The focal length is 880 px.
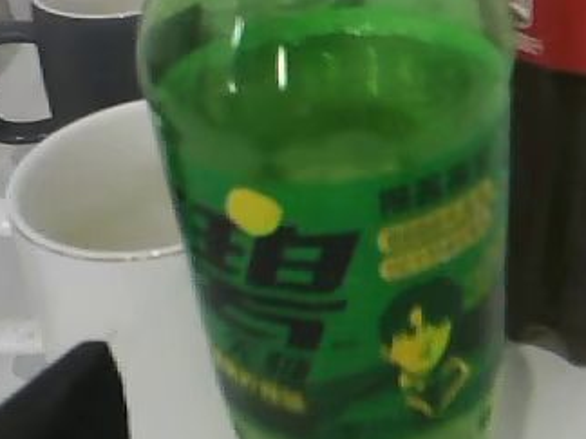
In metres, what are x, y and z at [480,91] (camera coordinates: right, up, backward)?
(0.028, 0.019, -0.129)

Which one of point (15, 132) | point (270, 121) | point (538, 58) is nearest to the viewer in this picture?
point (270, 121)

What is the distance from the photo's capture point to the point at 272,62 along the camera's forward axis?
121mm

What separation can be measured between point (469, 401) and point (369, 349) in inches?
1.20

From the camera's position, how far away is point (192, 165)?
132mm

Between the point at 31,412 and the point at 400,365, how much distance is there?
6.7 cm

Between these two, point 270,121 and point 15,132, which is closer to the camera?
point 270,121

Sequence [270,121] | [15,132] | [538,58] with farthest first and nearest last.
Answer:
[15,132] > [538,58] > [270,121]

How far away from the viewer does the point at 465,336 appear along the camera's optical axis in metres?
0.151

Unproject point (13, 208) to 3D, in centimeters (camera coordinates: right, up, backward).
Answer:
(-7.3, 0.3, -24.6)

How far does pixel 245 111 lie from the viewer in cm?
12.3

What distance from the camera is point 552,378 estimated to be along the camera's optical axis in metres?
0.273

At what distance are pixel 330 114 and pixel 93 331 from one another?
13.2 cm

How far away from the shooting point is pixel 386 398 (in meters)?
0.150

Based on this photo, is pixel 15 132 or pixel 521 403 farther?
pixel 15 132

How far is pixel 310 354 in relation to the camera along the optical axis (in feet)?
0.472

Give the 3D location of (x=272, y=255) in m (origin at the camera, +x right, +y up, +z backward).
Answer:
(-0.003, -0.005, -0.133)

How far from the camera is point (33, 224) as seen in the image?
0.810ft

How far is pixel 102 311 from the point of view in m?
0.228

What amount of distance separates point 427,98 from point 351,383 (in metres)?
0.051

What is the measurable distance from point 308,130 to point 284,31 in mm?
14

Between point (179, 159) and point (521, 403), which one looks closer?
point (179, 159)
